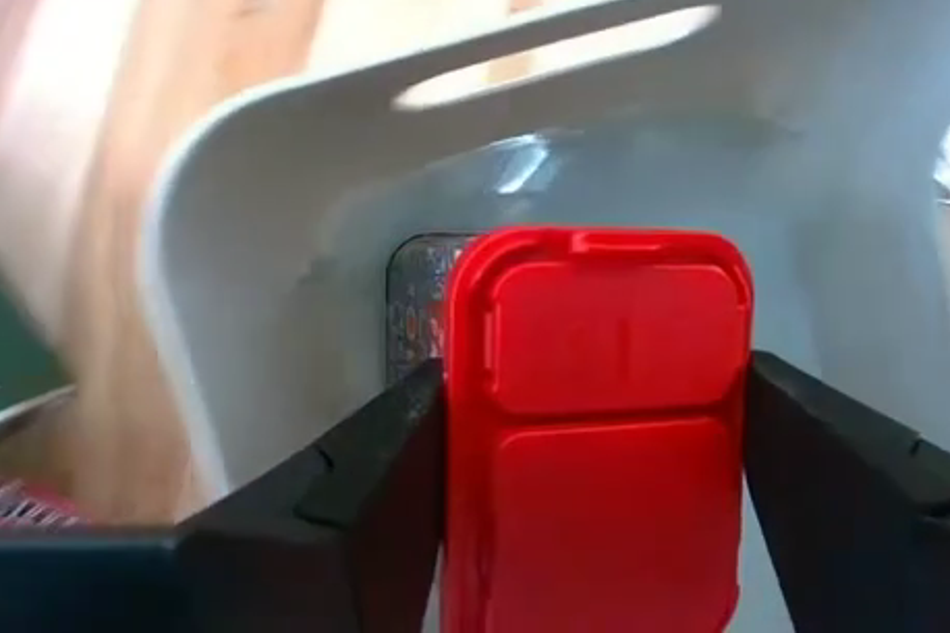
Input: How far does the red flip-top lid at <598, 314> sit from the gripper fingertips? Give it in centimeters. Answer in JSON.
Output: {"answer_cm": 2.1}
